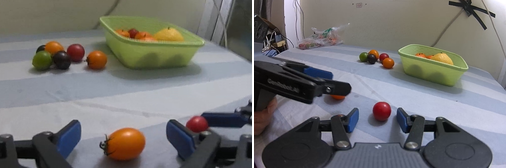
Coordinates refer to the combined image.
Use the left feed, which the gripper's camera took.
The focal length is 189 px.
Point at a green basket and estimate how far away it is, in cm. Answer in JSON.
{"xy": [152, 55], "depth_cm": 29.3}
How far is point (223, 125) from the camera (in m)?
0.18
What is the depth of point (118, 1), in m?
0.50
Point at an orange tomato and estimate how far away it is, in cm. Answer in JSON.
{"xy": [125, 143], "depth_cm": 14.6}
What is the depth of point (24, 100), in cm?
20.2
